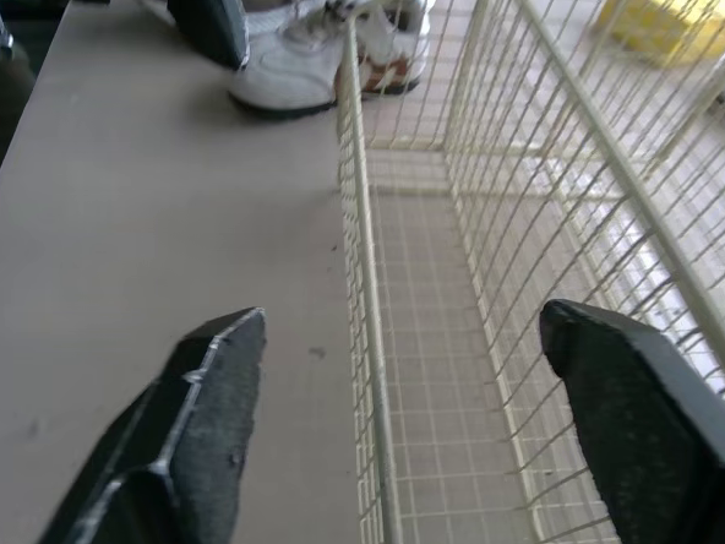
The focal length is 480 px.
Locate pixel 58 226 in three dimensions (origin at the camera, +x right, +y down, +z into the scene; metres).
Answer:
(-0.177, -0.027, 0.276)

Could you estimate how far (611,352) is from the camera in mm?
78

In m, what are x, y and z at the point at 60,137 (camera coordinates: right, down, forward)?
(-0.203, -0.090, 0.319)

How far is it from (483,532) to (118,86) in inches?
14.88

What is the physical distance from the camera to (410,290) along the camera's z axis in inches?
10.91

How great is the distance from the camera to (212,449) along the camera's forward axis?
0.070 m

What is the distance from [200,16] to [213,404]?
0.179m

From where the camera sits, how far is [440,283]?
28.2 cm

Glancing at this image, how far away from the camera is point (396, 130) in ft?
1.152

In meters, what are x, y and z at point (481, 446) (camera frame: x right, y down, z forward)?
(0.057, 0.084, 0.229)

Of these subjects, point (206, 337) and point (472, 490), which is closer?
point (206, 337)

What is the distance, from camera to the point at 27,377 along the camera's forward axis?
0.735 ft

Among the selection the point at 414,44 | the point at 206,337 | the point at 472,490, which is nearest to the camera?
the point at 206,337

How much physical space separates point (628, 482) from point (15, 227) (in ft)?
1.042

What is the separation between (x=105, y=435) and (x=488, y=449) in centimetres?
20.1

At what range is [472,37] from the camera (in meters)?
0.243

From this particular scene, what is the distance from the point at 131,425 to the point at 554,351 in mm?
79

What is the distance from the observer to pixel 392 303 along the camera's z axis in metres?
0.271

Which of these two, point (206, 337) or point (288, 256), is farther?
point (288, 256)

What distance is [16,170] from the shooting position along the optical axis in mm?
297

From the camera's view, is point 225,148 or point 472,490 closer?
point 472,490

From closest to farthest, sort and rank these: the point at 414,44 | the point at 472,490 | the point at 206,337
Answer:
the point at 206,337 < the point at 472,490 < the point at 414,44

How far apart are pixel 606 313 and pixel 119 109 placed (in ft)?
1.172
